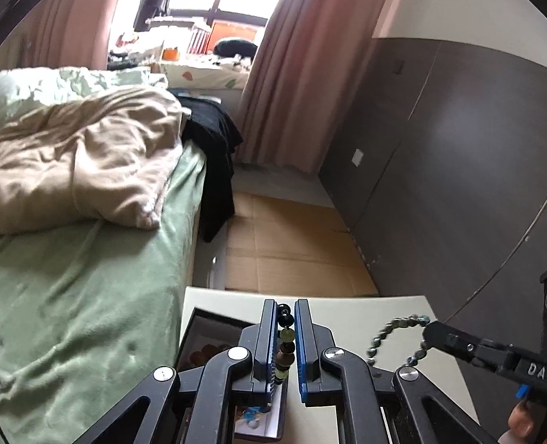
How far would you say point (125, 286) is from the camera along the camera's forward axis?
0.268 meters

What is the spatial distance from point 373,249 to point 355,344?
88.1 centimetres

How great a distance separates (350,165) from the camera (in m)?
1.398

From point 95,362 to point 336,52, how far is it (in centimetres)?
168.3

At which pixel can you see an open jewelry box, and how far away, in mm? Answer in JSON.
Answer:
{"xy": [208, 336], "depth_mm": 230}

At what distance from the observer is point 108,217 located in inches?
12.52

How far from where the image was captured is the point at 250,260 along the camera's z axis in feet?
3.232

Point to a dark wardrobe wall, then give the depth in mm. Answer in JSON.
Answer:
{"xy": [479, 148], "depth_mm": 563}

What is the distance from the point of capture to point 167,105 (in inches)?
24.55

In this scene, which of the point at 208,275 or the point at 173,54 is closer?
the point at 208,275

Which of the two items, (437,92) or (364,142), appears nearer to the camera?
(437,92)

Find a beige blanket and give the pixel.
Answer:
(78, 159)

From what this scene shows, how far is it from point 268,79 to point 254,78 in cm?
8.5

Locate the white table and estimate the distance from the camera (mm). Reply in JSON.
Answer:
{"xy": [322, 422], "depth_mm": 195}

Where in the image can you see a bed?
(66,265)

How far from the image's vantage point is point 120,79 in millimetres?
871

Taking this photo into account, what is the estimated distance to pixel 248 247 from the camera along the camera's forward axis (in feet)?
3.412

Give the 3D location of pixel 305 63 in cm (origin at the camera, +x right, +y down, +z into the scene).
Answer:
(17.9, -97.7, 124.1)

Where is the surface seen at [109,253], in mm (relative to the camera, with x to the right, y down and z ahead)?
(-246, 41, 299)

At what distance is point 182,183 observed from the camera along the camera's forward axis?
1.687ft

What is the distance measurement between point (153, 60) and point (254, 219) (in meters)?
1.325
